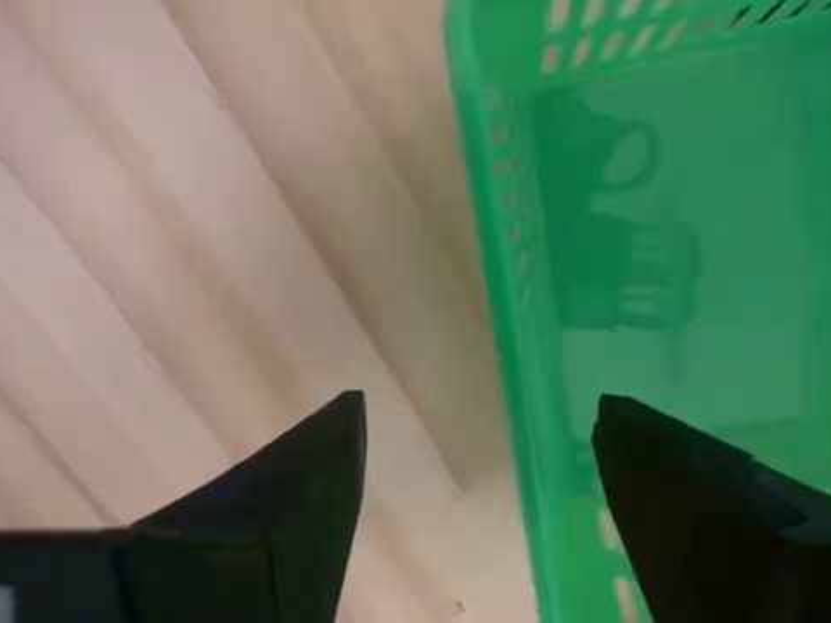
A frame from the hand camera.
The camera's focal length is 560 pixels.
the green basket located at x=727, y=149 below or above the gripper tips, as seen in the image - Above.
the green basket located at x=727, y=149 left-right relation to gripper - Right.
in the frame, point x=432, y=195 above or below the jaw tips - Above.
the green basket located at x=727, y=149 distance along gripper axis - 6.6 cm.
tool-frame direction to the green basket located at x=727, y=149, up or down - Up.
